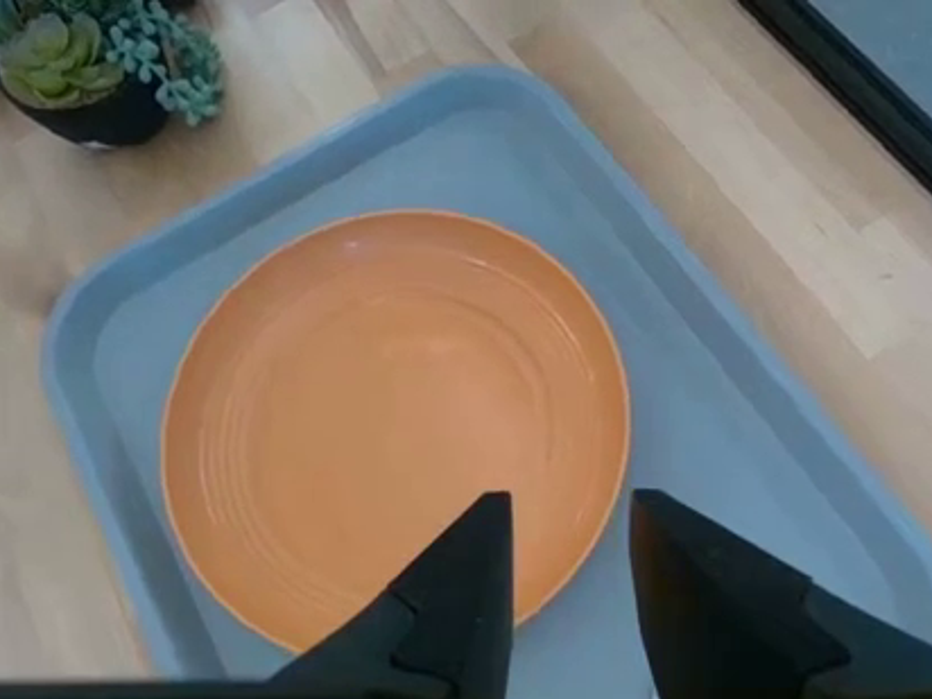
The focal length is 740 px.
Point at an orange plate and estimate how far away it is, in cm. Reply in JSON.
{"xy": [401, 381], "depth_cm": 41.8}
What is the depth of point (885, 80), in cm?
44.9
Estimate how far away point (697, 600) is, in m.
0.081
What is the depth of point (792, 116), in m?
0.463
